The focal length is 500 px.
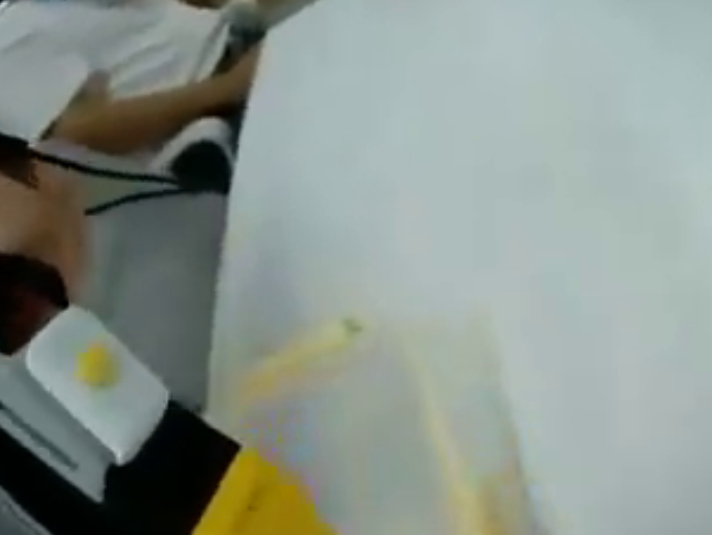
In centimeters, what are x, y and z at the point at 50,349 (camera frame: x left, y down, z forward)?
(6.4, 1.3, 9.0)

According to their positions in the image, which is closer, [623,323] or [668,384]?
[668,384]

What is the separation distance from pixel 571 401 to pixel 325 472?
0.121 m

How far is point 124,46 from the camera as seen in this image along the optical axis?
0.783 m

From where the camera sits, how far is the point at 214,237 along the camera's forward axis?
15.13 inches

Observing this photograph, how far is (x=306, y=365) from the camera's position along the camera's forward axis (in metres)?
0.263

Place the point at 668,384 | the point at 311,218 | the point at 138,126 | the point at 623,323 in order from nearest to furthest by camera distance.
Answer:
the point at 668,384 < the point at 623,323 < the point at 311,218 < the point at 138,126

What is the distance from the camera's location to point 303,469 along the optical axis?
0.768ft

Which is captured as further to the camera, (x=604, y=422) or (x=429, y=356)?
(x=429, y=356)

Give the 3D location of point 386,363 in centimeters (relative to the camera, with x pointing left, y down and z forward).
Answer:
(-1.4, 4.5, 23.4)

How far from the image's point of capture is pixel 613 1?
0.274 m

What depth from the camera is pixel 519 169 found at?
0.244 m

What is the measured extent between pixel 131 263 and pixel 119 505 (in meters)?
0.280

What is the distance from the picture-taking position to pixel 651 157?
20.6 centimetres

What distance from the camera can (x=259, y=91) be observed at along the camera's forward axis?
46.0cm

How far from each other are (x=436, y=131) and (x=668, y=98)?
13.4 centimetres

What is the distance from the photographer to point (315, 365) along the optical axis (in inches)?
10.18

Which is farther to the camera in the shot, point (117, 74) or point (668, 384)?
point (117, 74)

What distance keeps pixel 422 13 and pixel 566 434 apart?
34.7cm

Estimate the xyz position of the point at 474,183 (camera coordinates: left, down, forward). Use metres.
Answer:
(-0.060, -0.045, 0.255)

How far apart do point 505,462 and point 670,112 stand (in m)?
0.192

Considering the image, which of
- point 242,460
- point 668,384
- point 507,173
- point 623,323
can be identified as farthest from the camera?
point 507,173

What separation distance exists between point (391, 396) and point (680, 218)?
154 mm
